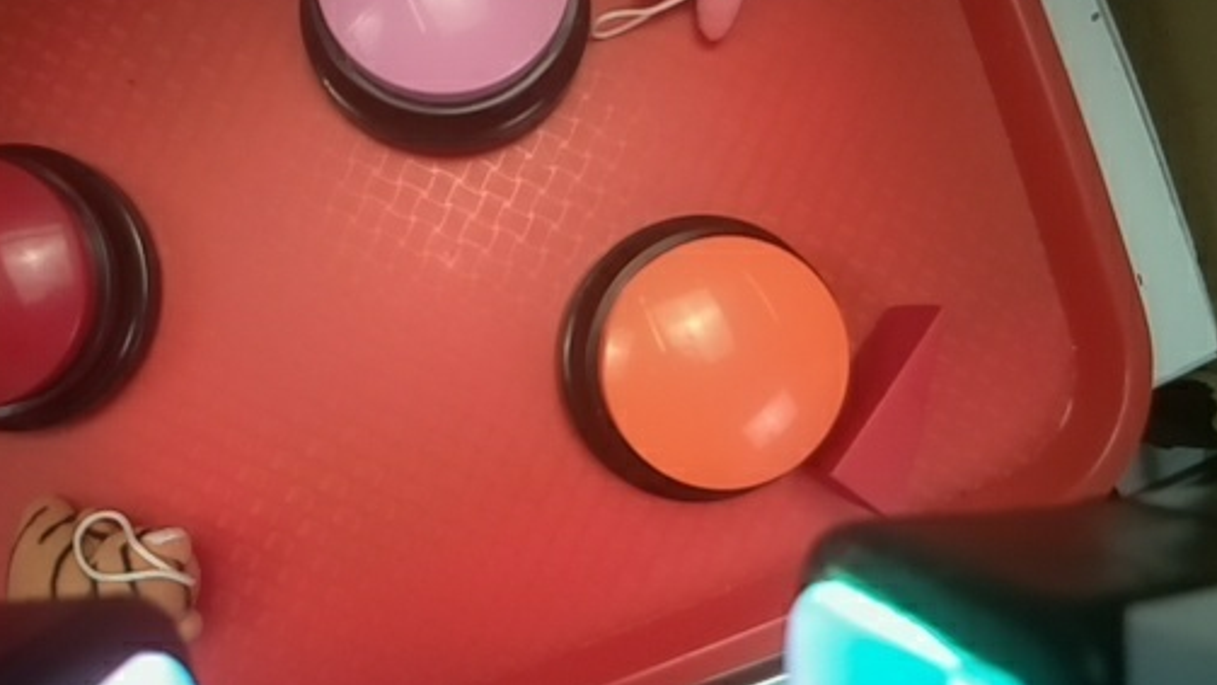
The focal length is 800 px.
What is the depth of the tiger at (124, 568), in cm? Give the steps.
True span ≈ 5.6 cm
Endpoints: (15, 543), (199, 586)
Span in pixels = √((199 - 15)² + (586 - 543)²) = 189 px
Distance = focal length · true span / span in pixels = 800 · 5.6 / 189 = 23.7 cm
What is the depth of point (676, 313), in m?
0.221
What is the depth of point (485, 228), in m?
0.254
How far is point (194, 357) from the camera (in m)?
0.250
